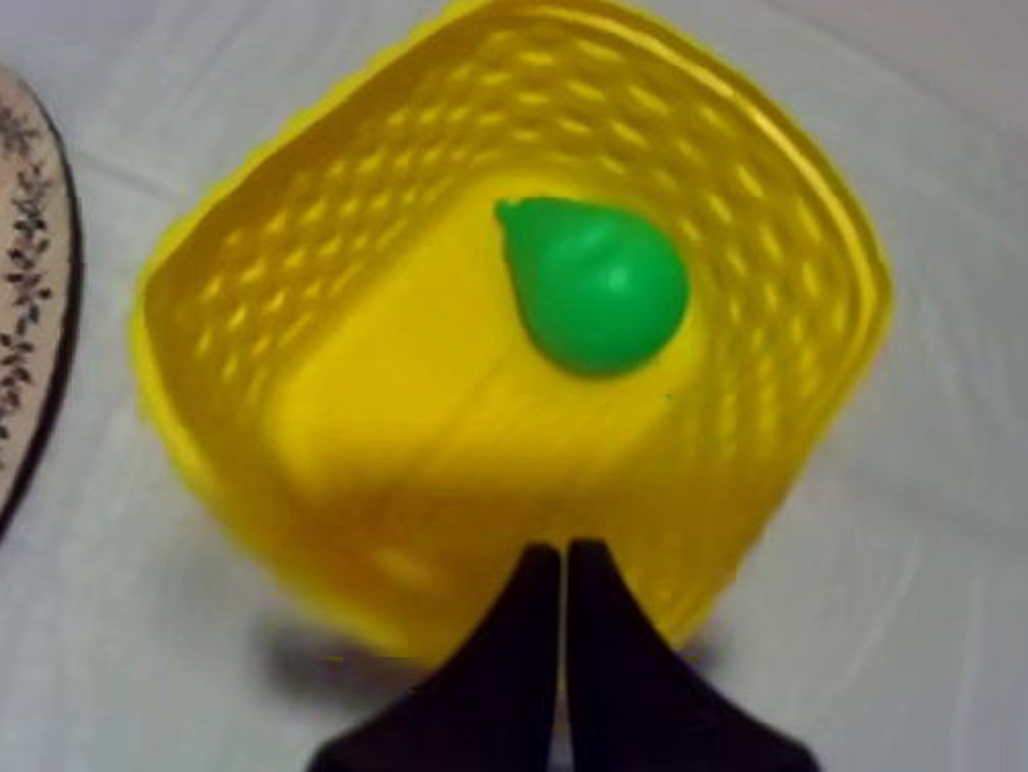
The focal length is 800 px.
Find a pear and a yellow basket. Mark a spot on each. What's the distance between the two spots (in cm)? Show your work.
Pear: pixel (598, 286), depth ≈ 27.6 cm
Yellow basket: pixel (234, 393), depth ≈ 25.5 cm
Gap in the image plane ≈ 13.0 cm
Depth gap = 27.6 - 25.5 = 2.1 cm
Total distance = √(gap in the image plane² + depth gap²) = √(13.0² + 2.1²) = 13.2 cm
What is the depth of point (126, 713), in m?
0.242
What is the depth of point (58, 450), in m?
0.261
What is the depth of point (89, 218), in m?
0.286
